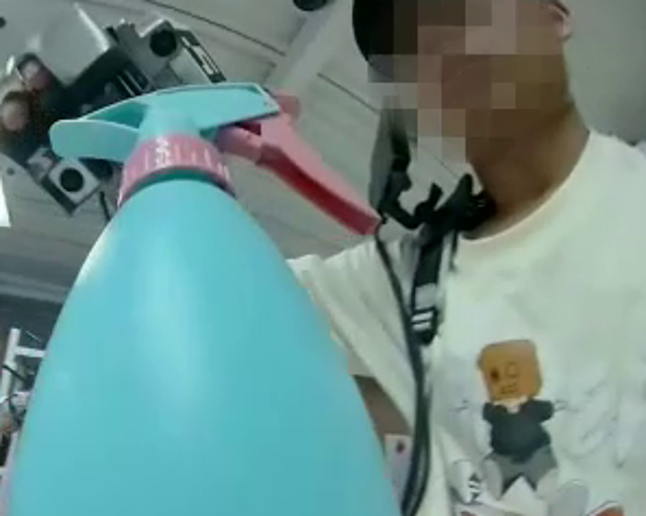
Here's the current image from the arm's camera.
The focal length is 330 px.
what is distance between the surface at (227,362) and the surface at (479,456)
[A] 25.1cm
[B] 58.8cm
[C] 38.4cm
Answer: [A] 25.1cm
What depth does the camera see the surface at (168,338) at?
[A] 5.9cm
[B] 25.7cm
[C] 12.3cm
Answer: [A] 5.9cm
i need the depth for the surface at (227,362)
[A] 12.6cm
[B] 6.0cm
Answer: [B] 6.0cm
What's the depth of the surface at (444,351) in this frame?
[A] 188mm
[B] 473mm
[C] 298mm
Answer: [C] 298mm
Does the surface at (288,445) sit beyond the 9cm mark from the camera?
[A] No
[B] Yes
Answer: [A] No
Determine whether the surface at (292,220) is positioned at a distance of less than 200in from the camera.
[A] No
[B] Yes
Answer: [B] Yes
